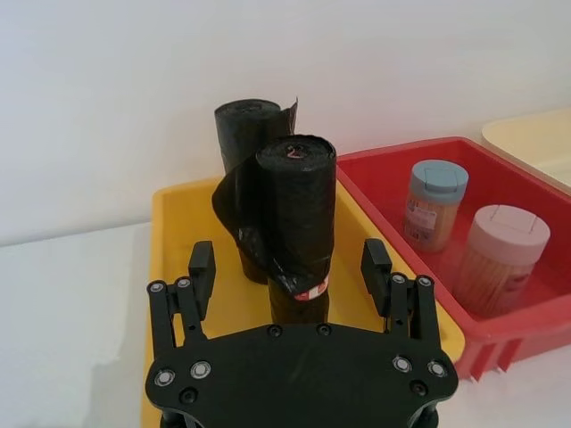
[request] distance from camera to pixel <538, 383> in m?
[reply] 0.264 metres
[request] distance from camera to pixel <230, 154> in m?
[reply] 0.266 metres
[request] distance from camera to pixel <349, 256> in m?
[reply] 0.344 metres
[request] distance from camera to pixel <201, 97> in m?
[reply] 0.380 metres
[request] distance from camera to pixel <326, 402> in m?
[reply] 0.093 metres
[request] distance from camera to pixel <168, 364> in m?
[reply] 0.106 metres
